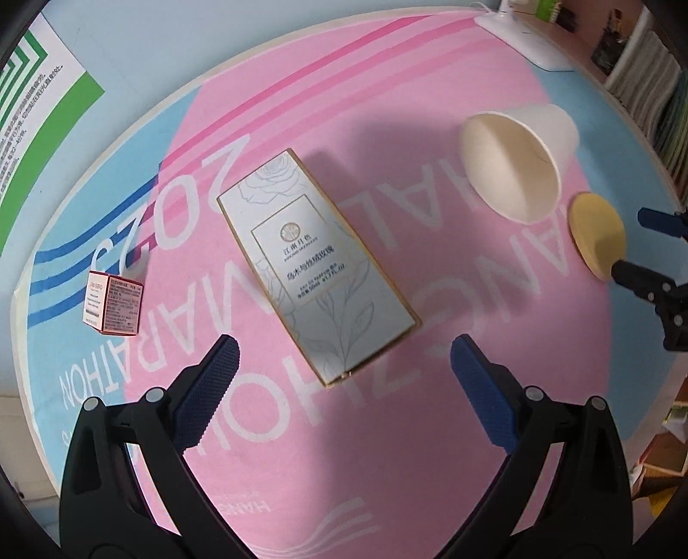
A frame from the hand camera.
How do point x=551, y=131 and point x=342, y=101 compare, which is closer to the camera?
Answer:
Point x=551, y=131 and point x=342, y=101 differ in depth, and the closer of them is point x=551, y=131.
How do point x=236, y=292 and point x=286, y=299 compare, which is closer to the camera?
Answer:
Point x=236, y=292 and point x=286, y=299 differ in depth, and the closer of them is point x=286, y=299.
How do point x=218, y=443 and point x=498, y=435 compare, which is closer to the camera?
Answer:
Point x=218, y=443 and point x=498, y=435 differ in depth, and the closer of them is point x=498, y=435.
Point x=292, y=399 closer than 0.3 metres to the lens? Reply YES or NO.
Answer:
YES
